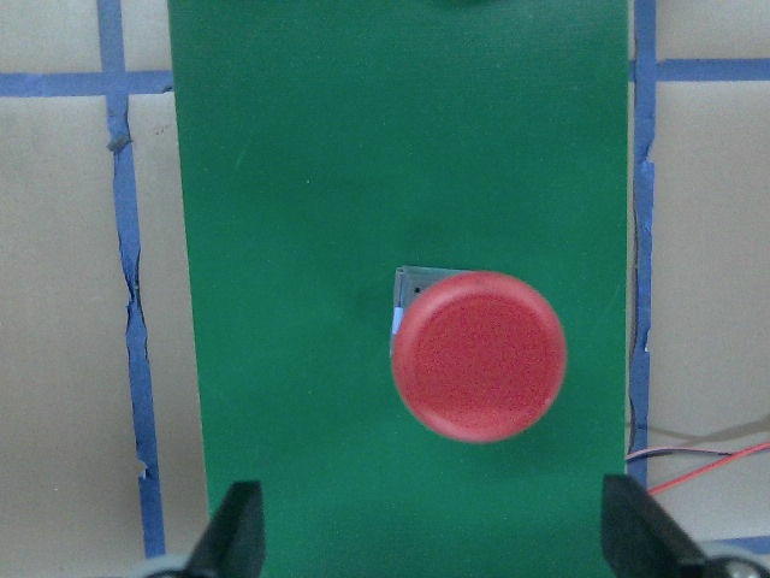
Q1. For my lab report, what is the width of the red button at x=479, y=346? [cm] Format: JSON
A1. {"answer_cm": 4.0}

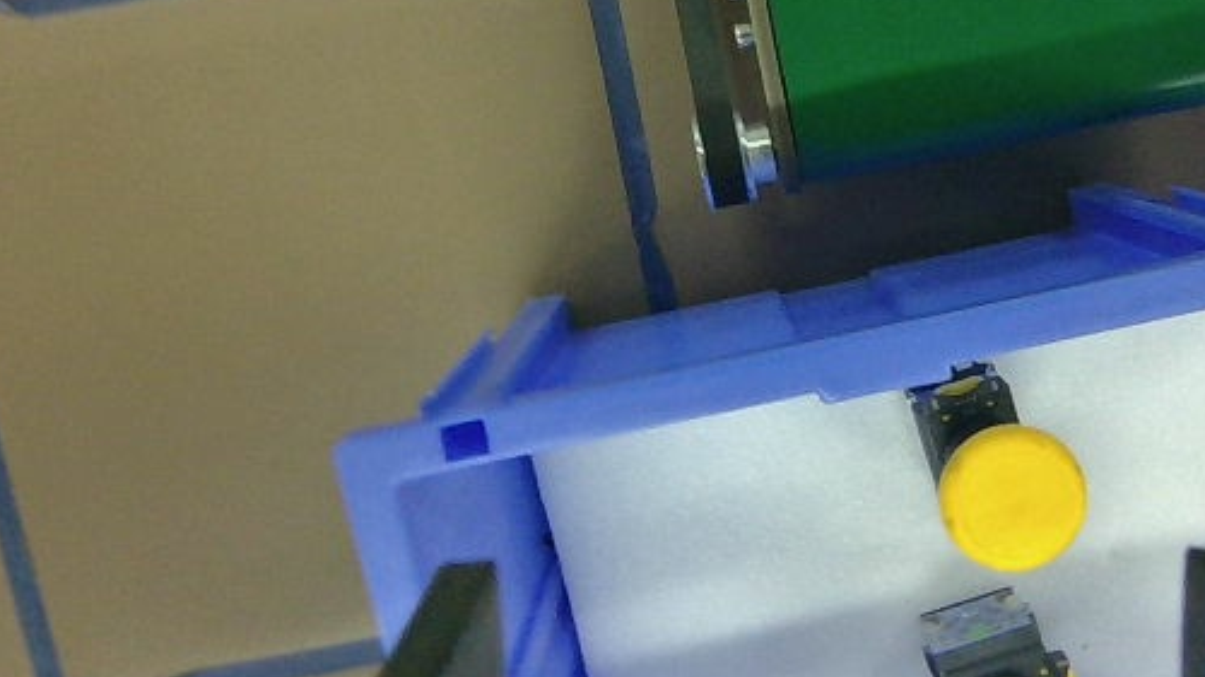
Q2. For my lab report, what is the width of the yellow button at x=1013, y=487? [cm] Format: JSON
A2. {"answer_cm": 4.2}

